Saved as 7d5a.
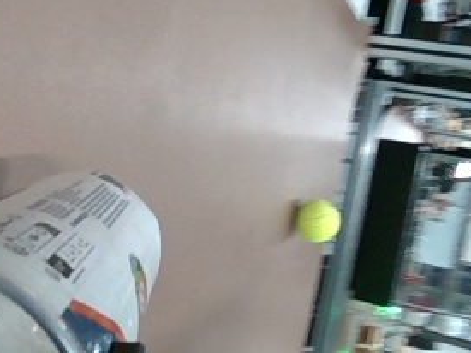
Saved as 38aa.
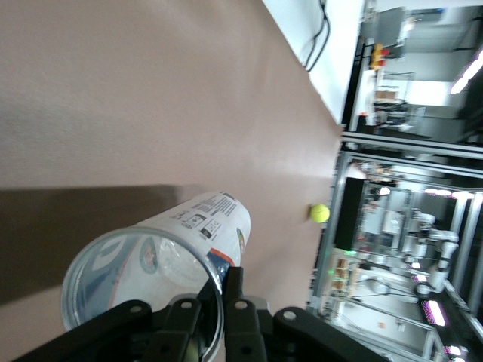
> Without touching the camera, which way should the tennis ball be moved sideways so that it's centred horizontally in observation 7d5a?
Left
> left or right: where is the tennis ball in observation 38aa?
Right
